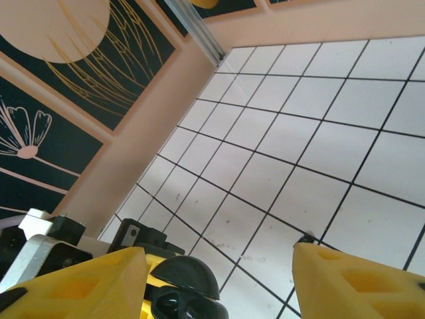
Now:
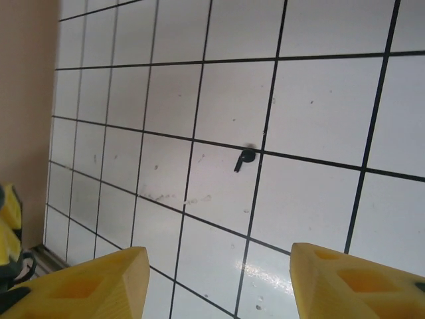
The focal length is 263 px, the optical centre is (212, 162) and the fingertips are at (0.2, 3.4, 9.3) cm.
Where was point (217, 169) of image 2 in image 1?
[279, 241]
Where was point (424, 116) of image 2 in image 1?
out of view
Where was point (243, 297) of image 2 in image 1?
out of view
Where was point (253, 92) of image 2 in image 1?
[327, 198]
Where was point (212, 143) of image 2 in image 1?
[281, 221]
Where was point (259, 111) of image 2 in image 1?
[327, 213]
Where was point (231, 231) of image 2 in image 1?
[272, 293]
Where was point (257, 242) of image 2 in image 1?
[292, 311]
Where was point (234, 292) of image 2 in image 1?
out of view
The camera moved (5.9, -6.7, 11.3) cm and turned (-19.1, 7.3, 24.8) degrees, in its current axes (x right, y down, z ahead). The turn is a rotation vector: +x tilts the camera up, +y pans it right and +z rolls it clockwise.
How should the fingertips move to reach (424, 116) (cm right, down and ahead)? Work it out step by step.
Match in image 1: out of view, so can't triangulate
Estimated depth ≈ 20.9 cm
Right of the camera ≈ 17.0 cm
Down from the camera ≈ -3.7 cm
Offset = (right, down, depth) − fingertips = (17.0, -3.7, 20.9) − (0.2, 3.4, 9.3) = (16.8, -7.1, 11.6) cm
If I closed now, would that point be between the fingertips? no
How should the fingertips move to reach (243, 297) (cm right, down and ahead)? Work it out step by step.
Match in image 1: out of view, so can't triangulate
Estimated depth ≈ 30.6 cm
Right of the camera = (x − centre x) × depth / focal length = (243 − 212) × 30.6 / 263 = 3.6 cm
Down from the camera = (y − centre y) × depth / focal length = (297 − 162) × 30.6 / 263 = 15.7 cm
Offset = (right, down, depth) − fingertips = (3.6, 15.7, 30.6) − (0.2, 3.4, 9.3) = (3.4, 12.3, 21.3) cm
If I closed now, would that point be between the fingertips? no
